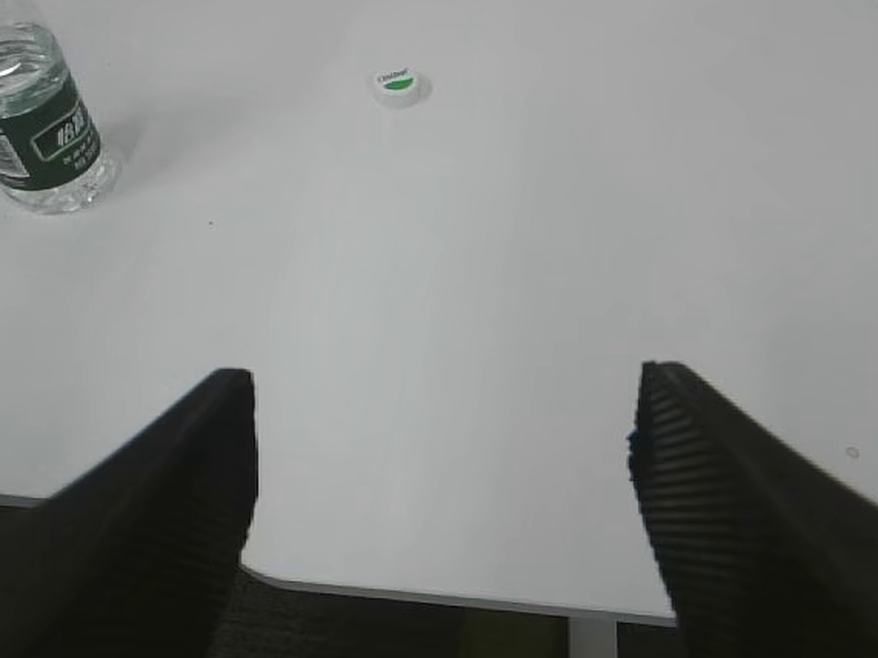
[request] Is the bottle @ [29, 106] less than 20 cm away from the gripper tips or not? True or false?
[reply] false
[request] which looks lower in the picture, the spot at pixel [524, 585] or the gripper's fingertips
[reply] the spot at pixel [524, 585]
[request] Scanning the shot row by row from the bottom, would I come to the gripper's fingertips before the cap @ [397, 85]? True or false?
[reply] true
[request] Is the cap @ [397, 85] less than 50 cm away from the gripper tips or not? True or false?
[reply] true
